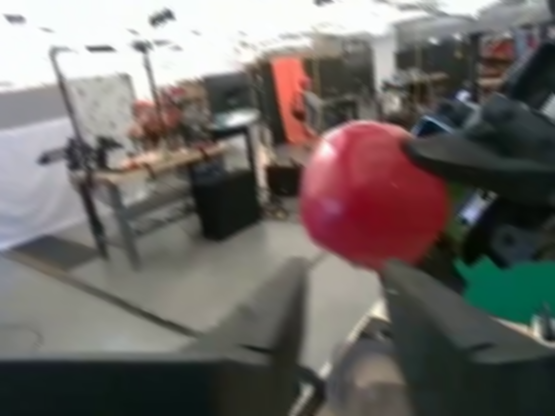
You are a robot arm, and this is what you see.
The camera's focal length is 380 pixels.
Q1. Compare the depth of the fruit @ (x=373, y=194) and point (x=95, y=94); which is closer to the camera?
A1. The fruit @ (x=373, y=194).

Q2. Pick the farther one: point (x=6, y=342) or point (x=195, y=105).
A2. Point (x=195, y=105).

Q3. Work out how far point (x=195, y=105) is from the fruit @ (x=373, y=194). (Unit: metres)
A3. 4.44 m.

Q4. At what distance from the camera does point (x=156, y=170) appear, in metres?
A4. 3.46 m.

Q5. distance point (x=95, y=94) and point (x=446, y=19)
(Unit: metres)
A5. 4.11 m.

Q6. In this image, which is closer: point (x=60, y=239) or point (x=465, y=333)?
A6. Point (x=465, y=333).

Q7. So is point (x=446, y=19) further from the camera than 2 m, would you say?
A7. Yes.

